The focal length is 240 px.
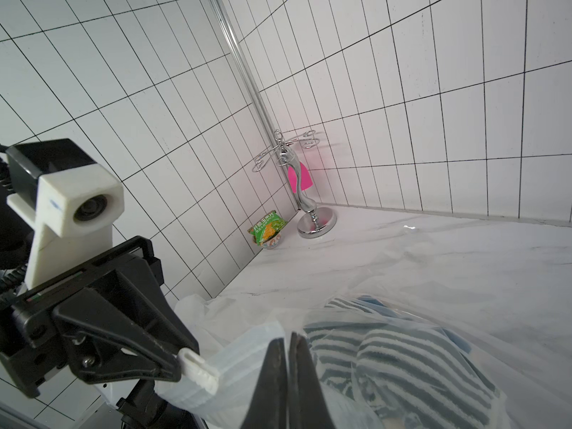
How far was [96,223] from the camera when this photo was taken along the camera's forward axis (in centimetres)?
13.9

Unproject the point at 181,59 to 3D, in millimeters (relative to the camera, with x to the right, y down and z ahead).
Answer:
(-328, -450, 751)

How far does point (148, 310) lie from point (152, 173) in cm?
65.8

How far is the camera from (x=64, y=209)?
0.387ft

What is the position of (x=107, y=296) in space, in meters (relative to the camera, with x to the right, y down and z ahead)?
(-0.125, 0.054, 0.168)

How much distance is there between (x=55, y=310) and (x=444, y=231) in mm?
731

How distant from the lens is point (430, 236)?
0.630 meters

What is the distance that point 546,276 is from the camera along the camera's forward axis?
17.33 inches

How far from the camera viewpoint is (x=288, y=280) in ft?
2.400

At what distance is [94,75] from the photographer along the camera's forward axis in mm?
615

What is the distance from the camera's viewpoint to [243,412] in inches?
5.82

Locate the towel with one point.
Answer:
[398,356]

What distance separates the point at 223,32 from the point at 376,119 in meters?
0.605

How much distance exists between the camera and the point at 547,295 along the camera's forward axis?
0.415 meters

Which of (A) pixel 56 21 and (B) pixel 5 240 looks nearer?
(B) pixel 5 240

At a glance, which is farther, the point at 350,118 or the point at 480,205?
the point at 350,118

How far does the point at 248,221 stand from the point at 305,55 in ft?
1.860
